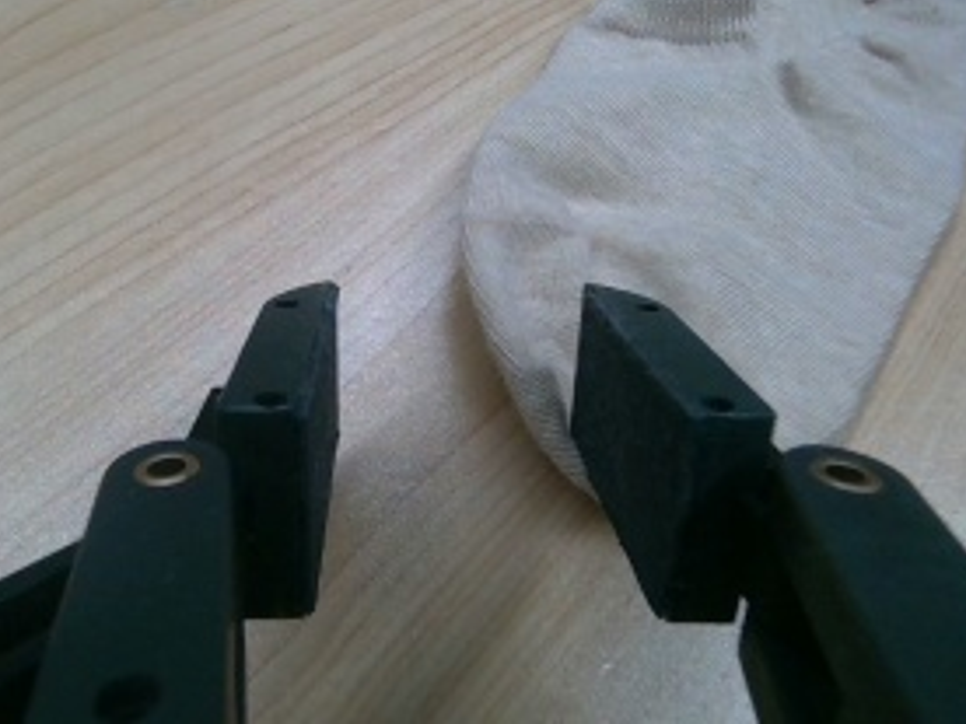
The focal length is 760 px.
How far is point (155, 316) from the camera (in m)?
0.131
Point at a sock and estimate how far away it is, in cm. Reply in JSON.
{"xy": [722, 162], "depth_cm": 15.0}
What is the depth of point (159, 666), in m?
0.048
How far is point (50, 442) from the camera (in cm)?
11.8
